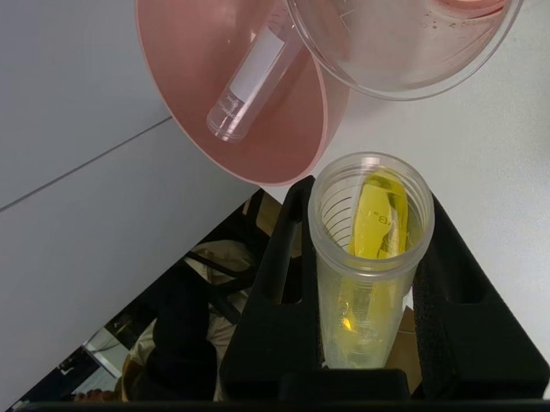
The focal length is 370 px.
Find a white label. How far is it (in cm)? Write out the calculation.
Pixel: (250, 80)
Opposite edges: (238, 98), (274, 35)
Size in pixels = √((274 - 238)² + (98 - 35)²) = 73 px
True size ≈ 4.8 cm
Depth = focal length · true size / size in pixels = 370 · 4.8 / 73 = 24.3 cm
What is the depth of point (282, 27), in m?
0.22
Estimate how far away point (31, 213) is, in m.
0.34
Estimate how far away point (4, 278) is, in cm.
36.6
